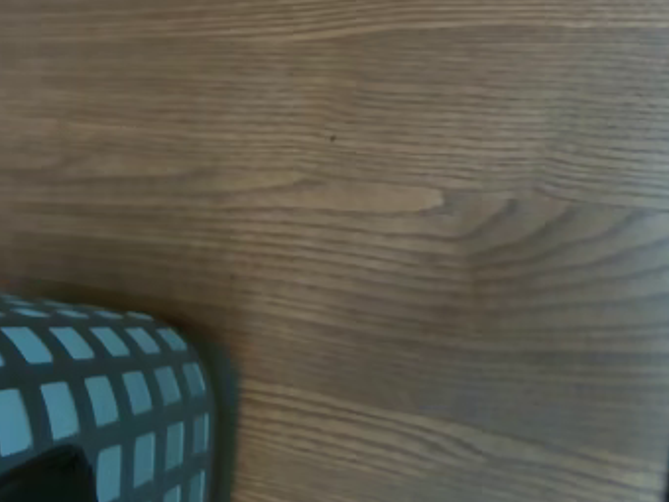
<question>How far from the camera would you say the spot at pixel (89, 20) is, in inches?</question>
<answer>Roughly 17.9 in.</answer>
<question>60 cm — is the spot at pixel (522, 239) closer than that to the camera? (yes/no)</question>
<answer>Yes.</answer>
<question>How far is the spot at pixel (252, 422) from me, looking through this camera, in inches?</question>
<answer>Roughly 15.4 in.</answer>
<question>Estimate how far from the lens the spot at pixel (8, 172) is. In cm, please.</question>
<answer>Roughly 48.5 cm.</answer>
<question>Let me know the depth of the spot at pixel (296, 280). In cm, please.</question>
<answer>Roughly 37.9 cm.</answer>
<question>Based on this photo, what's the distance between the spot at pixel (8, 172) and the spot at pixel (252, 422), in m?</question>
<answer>Roughly 0.257 m.</answer>
